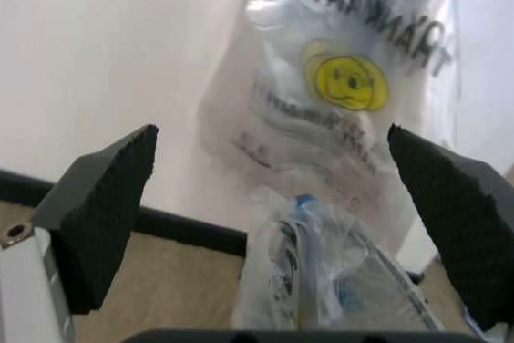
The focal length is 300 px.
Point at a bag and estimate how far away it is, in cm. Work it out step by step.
Location: (342, 51)
Edges: (242, 16), (458, 99)
Size in pixels = √((458 − 242)² + (99 − 16)²) = 231 px
True size ≈ 29.8 cm
Distance = focal length × true size / size in pixels = 300 × 29.8 / 231 = 38.7 cm
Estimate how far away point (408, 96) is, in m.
0.406
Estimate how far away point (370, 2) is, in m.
0.400
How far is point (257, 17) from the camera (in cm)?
38.3
